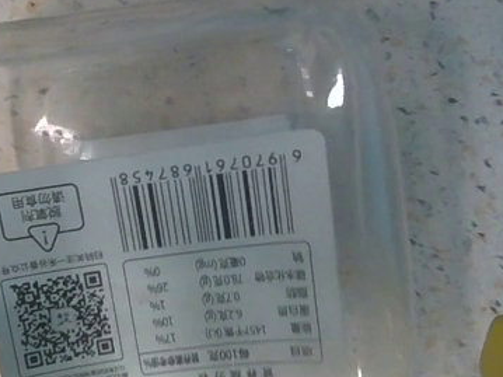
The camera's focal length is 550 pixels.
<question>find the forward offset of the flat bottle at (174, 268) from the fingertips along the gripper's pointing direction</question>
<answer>7 mm</answer>
